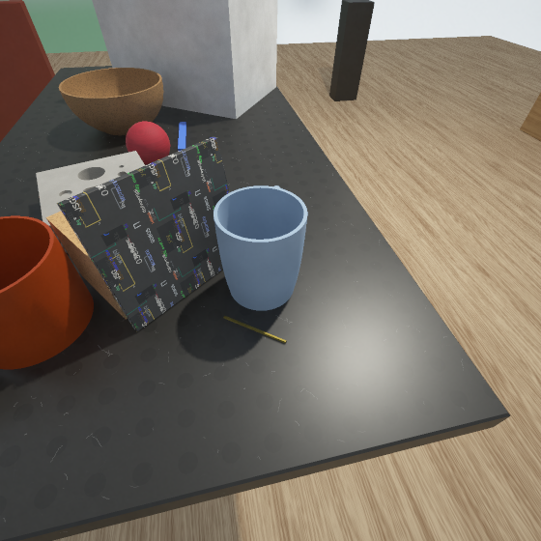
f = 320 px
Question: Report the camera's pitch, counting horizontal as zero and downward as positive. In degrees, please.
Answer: 46

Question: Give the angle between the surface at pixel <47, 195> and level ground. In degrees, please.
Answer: 0

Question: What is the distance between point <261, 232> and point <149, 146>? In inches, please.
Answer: 9.8

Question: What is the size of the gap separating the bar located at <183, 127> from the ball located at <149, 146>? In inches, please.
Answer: 1.1

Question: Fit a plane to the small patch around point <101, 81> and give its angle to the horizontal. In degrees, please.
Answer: 80

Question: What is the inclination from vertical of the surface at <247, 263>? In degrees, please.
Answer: 1

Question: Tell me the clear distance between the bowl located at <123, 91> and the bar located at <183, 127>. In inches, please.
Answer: 1.5

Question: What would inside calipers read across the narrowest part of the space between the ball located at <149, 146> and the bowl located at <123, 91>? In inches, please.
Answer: 2.2

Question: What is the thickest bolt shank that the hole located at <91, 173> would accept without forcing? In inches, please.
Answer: 1.3

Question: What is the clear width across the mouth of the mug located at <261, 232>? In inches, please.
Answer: 2.8

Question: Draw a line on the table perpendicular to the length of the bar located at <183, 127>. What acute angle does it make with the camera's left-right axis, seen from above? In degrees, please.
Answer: 10

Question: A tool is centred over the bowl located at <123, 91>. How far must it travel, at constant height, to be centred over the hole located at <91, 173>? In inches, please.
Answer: 9.6

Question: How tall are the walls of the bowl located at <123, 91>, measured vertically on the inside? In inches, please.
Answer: 2.9

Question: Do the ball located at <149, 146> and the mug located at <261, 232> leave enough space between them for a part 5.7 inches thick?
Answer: yes

